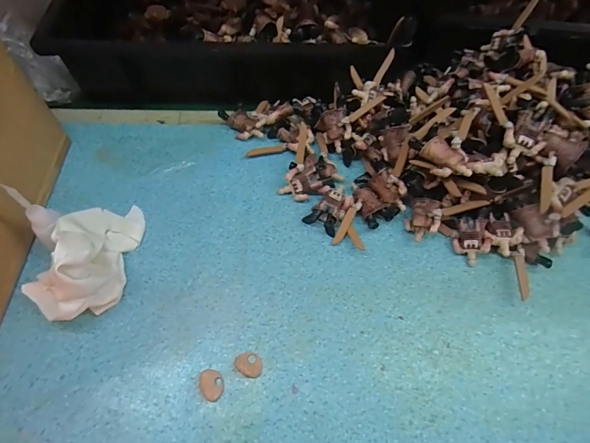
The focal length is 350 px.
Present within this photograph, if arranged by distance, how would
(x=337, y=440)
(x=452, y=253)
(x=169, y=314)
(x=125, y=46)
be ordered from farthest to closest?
(x=125, y=46)
(x=452, y=253)
(x=169, y=314)
(x=337, y=440)

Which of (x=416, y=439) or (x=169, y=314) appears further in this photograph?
(x=169, y=314)

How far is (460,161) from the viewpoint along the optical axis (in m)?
0.33

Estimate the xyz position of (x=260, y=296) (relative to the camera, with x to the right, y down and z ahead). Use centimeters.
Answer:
(-3.4, 7.3, 34.1)

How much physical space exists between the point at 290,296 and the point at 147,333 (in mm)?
135

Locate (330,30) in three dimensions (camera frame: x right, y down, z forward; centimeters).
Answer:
(4.5, -24.1, 44.5)

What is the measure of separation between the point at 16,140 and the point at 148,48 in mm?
186

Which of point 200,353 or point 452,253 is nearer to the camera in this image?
point 200,353

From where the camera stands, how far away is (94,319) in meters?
0.33

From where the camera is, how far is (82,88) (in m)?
0.45

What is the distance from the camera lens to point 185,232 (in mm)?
373

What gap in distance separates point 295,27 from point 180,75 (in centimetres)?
15.8

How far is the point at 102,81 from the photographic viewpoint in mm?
448

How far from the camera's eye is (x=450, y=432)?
0.29 m

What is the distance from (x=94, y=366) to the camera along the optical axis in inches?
11.95

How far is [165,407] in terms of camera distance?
0.29m

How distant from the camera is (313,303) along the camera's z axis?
34.1 centimetres

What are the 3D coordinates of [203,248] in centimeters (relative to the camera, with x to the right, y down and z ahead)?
(-9.4, 2.8, 36.4)

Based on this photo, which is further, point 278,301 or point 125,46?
point 125,46

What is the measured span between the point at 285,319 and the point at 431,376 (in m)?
0.14

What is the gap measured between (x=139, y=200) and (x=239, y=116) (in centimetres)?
15.4

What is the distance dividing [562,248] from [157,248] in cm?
42.2

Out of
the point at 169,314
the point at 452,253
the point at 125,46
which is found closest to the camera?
the point at 169,314
